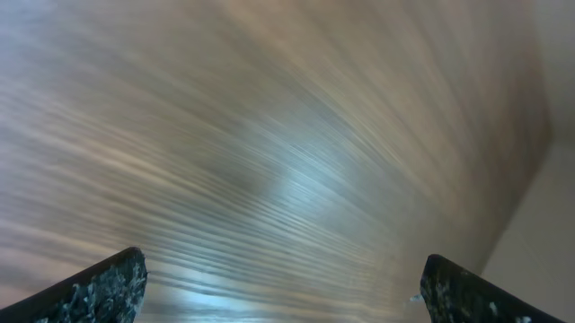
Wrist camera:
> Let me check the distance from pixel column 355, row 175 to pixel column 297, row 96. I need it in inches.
approximately 5.7 inches
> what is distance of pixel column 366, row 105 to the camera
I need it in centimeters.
approximately 35.3 centimeters
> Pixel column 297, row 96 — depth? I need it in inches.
approximately 11.5 inches
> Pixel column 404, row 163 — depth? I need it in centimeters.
approximately 44.0 centimeters
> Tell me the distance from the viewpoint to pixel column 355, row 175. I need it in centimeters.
approximately 38.2 centimeters
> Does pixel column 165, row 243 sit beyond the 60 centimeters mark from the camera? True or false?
false
